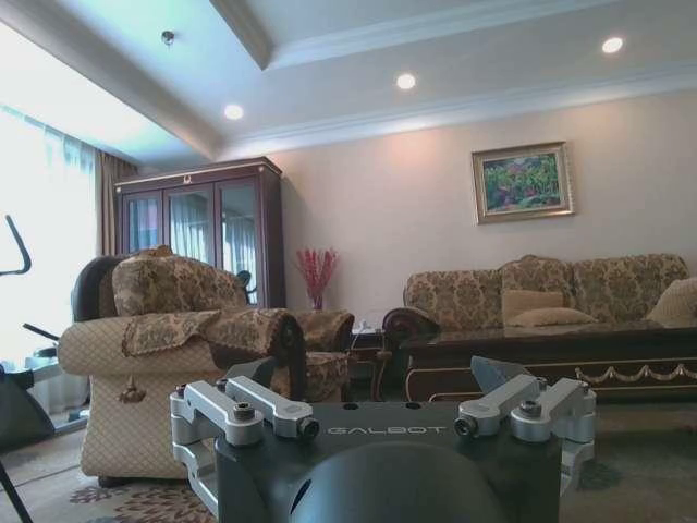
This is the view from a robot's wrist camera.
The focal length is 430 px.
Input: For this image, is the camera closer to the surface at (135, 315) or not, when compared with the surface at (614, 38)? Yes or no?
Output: yes
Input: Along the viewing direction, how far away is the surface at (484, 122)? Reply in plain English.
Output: It's roughly 3.79 metres from the lens.
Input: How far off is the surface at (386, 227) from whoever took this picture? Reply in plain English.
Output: Roughly 3.86 metres.
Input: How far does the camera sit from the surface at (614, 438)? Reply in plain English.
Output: Somewhere near 1.91 metres.
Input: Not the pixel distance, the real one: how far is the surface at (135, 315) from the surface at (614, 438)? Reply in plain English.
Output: roughly 2.13 metres
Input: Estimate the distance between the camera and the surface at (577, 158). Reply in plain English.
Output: It's roughly 3.58 metres from the lens.
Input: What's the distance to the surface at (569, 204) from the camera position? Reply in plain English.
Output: Somewhere near 3.54 metres.
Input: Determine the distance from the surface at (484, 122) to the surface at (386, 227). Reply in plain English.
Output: Best guess: 1.27 metres.
